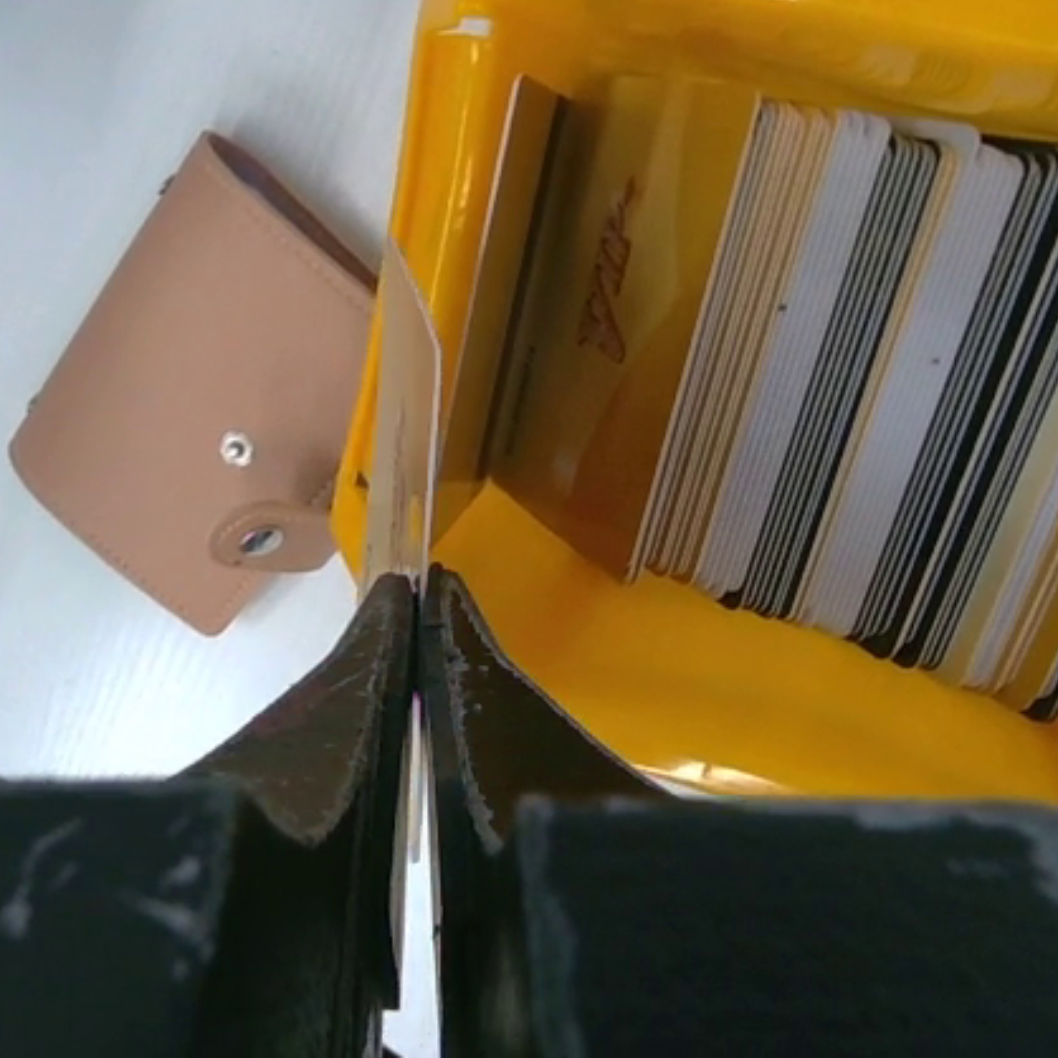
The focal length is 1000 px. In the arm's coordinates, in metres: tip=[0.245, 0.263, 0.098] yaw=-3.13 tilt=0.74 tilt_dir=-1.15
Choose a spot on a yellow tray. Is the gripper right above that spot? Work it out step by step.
Yellow tray: at (727, 702)
Spot straight below the gripper: (530, 499)
Error right in the image ~ 0.045 m
Error up in the image ~ -0.021 m
Image right, in the arm's axes = (cos(yaw), sin(yaw)) = (cos(-3.13), sin(-3.13)) = (-1.000, -0.012)
Image up, in the arm's axes = (-sin(yaw), cos(yaw)) = (0.012, -1.000)
Move = error right * image right + error up * image up = 0.045 * (-1.000, -0.012) + (-0.021) * (0.012, -1.000) = (-0.045, 0.020) m
Target = tip + move = (0.245, 0.263) + (-0.045, 0.020) = (0.200, 0.283) m
Distance to move = sqrt((-0.045)**2 + 0.020**2) = 0.049 m
Lined up (within 0.02 m)? 0.049 >= 0.02, so no
